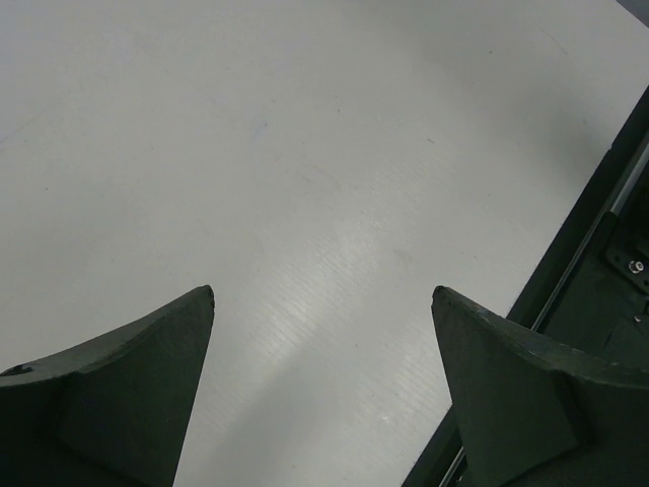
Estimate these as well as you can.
The table @ [322, 294] and the black rail @ [608, 233] differ in depth, and the closer of them is the table.
The distance from the camera to the surface at [473, 129] exceeds that to the surface at [35, 439] by 15 inches.
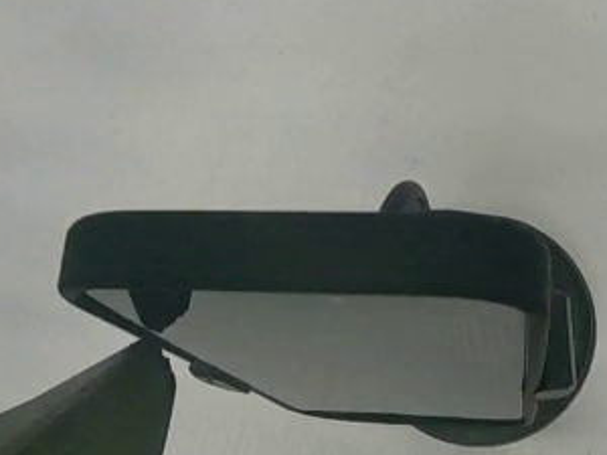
The surface at [193, 132] and the phone @ [326, 306] differ in depth, and the closer of them is the phone @ [326, 306].
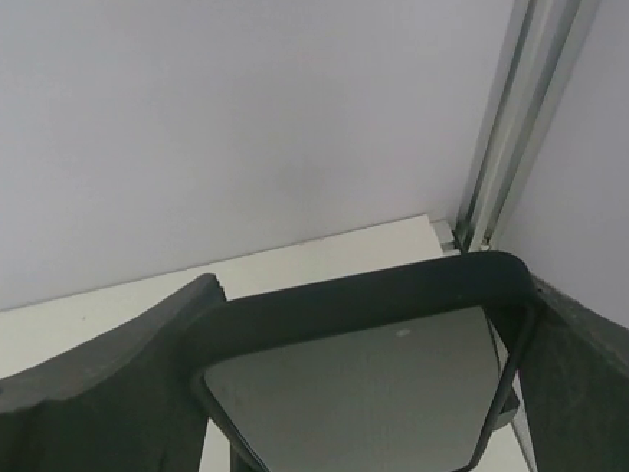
The surface at [397, 130] and the aluminium corner post @ [533, 56] differ in depth, and the closer of them is the aluminium corner post @ [533, 56].
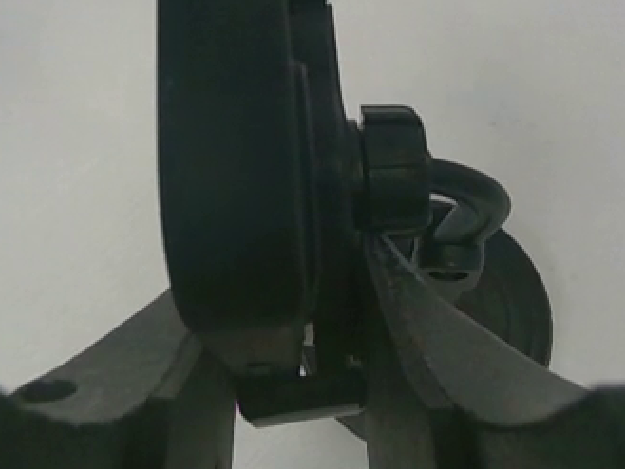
The surface at [133, 75] and the phone stand @ [331, 171] differ in depth, and the closer of them is the phone stand @ [331, 171].
